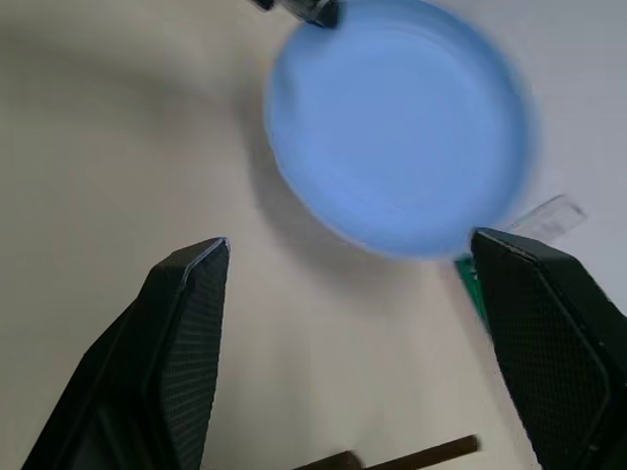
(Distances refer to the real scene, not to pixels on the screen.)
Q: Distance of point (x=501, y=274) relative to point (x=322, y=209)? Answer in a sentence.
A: Going straight from point (x=322, y=209) to point (x=501, y=274) covers 0.233 meters.
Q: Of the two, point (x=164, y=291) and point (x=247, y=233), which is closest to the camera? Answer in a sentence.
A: Measured from the camera, the closer of point (x=164, y=291) and point (x=247, y=233) is point (x=164, y=291).
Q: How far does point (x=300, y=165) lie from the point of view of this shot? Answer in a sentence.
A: Point (x=300, y=165) lies at roughly 0.324 meters from the camera.
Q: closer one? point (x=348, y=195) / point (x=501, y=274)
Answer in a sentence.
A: Between point (x=348, y=195) and point (x=501, y=274), the one that comes first in depth is point (x=501, y=274).
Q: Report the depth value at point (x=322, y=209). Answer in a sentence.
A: From the viewpoint of this photo, point (x=322, y=209) is 0.317 meters away.
